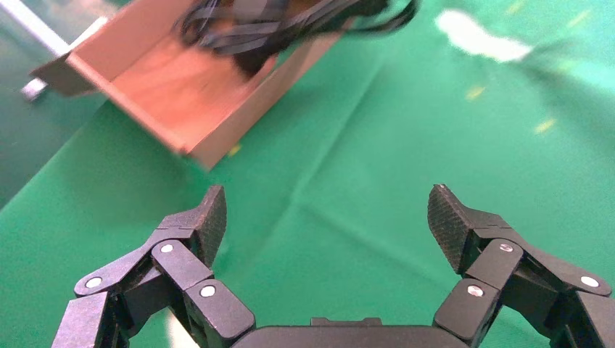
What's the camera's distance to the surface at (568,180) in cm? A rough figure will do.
27 cm
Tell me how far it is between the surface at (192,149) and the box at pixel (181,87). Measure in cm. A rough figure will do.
12 cm
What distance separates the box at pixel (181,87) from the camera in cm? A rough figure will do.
34 cm
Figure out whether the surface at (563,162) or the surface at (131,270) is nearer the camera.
the surface at (131,270)
